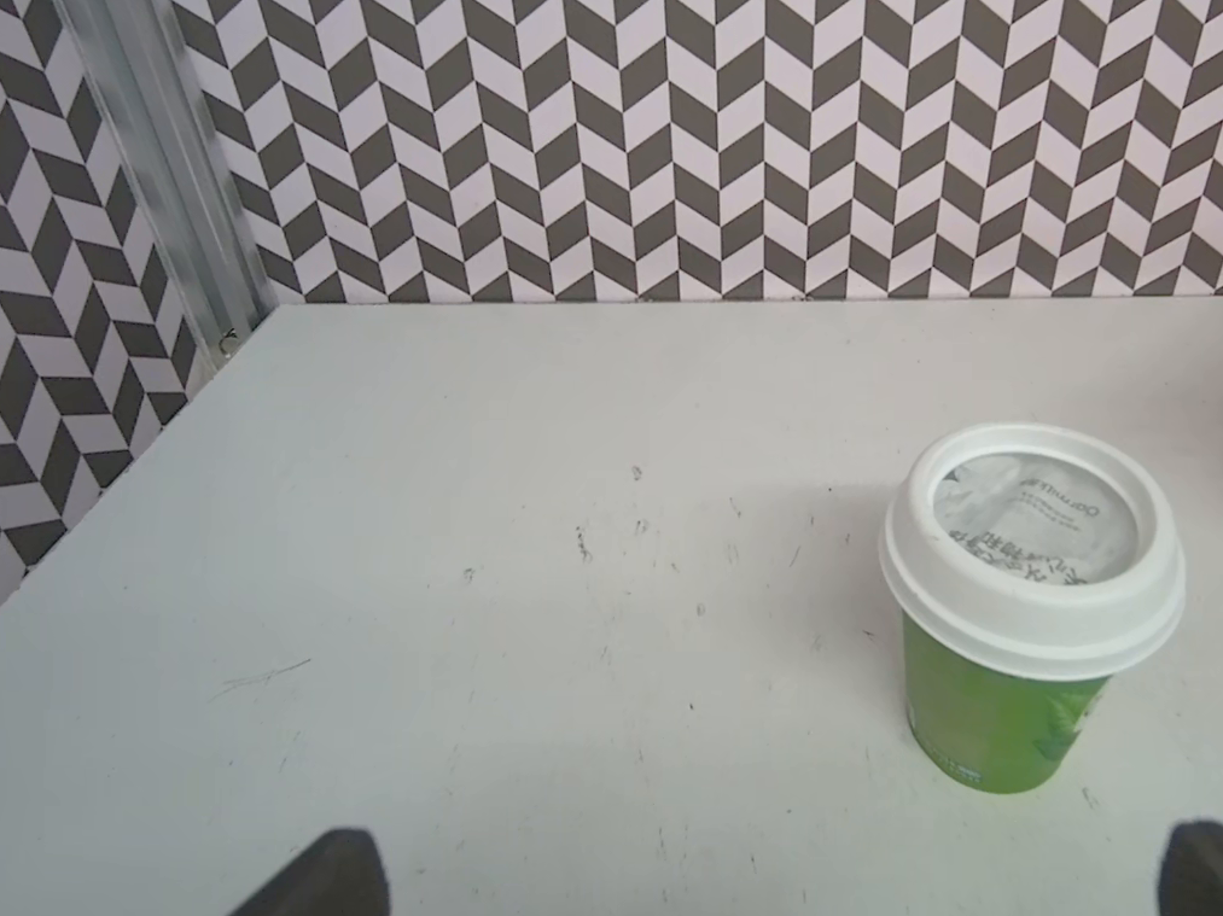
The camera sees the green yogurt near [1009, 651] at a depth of 18.0 cm.
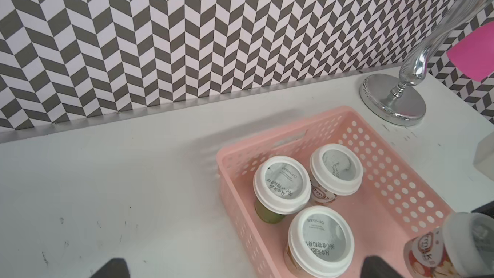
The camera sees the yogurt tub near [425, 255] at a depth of 25.6 cm.
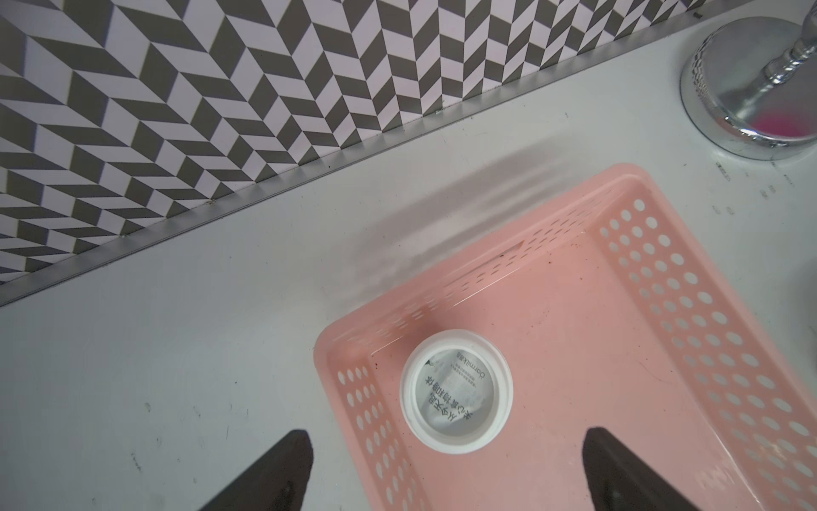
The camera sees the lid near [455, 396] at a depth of 18.2 cm.
